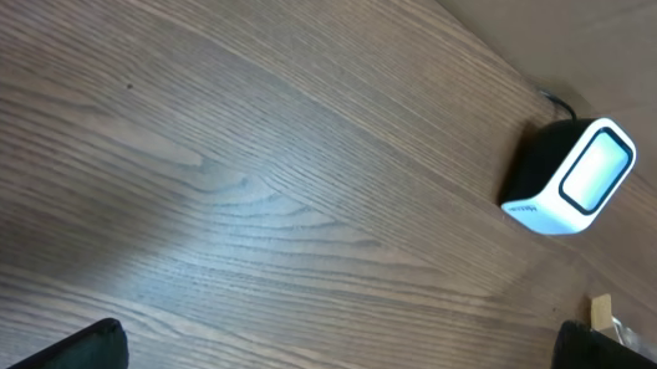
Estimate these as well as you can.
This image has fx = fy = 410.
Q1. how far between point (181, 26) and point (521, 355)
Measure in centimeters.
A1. ~51.7 centimeters.

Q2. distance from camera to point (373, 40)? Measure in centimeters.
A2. ~39.5 centimeters.

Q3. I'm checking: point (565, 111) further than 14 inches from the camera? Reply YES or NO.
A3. YES.

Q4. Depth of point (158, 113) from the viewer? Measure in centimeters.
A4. ~31.1 centimeters.

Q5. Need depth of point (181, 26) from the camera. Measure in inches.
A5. ~12.6 inches.

